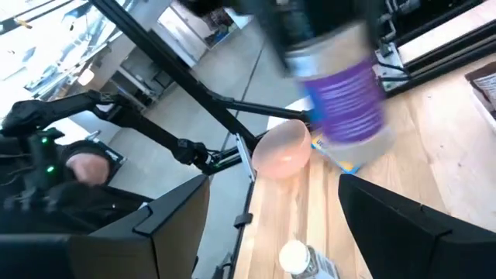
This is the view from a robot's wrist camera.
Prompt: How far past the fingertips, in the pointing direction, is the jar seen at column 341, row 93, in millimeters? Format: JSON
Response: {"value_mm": 49}

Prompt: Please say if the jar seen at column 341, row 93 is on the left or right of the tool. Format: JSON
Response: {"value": "right"}

